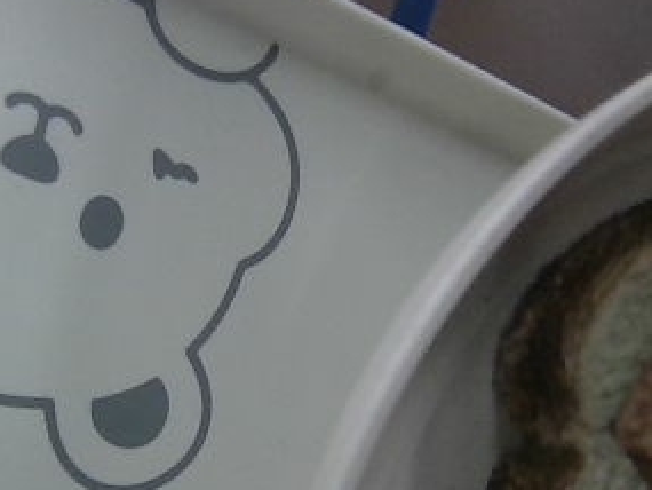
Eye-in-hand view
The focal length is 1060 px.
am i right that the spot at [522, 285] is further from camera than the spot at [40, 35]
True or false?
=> false
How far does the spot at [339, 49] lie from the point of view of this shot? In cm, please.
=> 23.7 centimeters
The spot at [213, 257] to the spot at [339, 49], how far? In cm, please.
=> 5.4 centimeters
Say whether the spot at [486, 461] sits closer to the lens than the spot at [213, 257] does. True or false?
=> true
